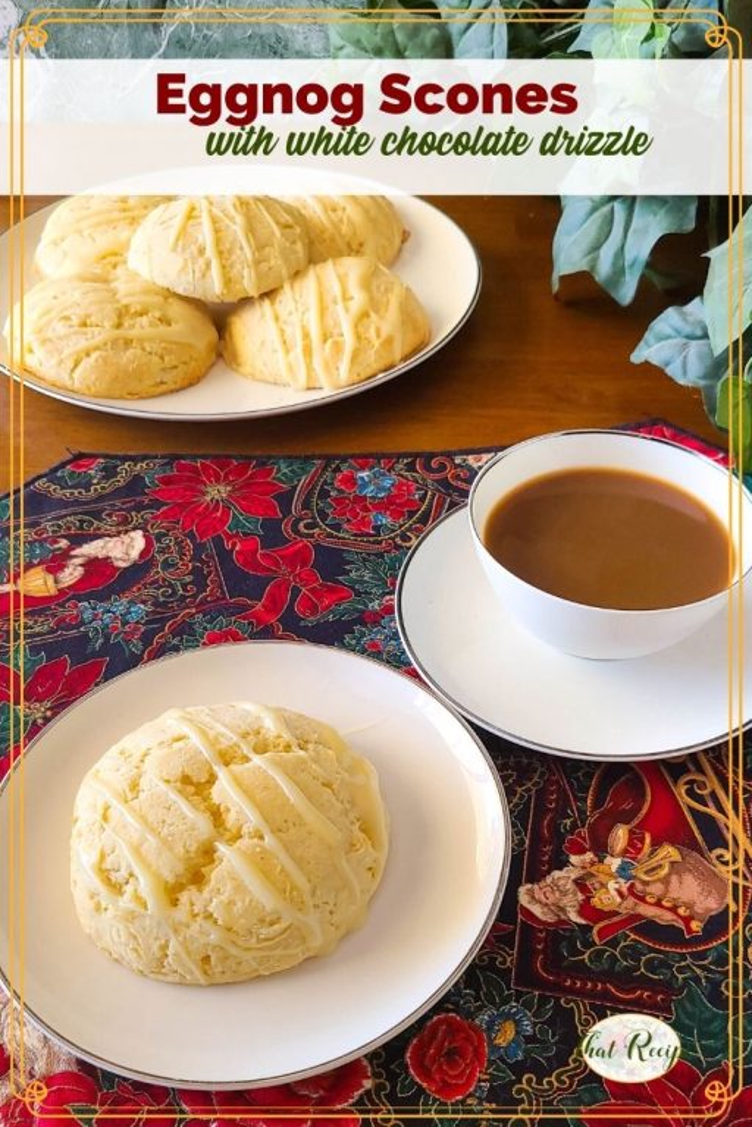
> how far away is the glazed scone located at x=226, y=844 from the camera in this shot
No need to be exact.
Approximately 48cm.
> Find the distance between the glazed scone located at x=226, y=844 and the green plant leaf located at x=616, y=236. No need to be exact.
Approximately 38cm.
> What's nearer the camera in this picture, pixel x=666, y=672 or the green plant leaf located at x=616, y=236?
Pixel x=666, y=672.
> How far away does pixel x=218, y=848 sit from the point where this was shot? No need to be exact.
Approximately 47cm.
> What is the direct line distance between pixel x=218, y=848 and pixel x=666, y=672? No need to be exact.
Approximately 17cm.
> Given 36cm, is pixel x=542, y=785 nearer the camera than that? Write 1 for yes and 0 for no.
0
> Distance of pixel x=270, y=342 from the lens? No need to be exact.
Approximately 72cm.
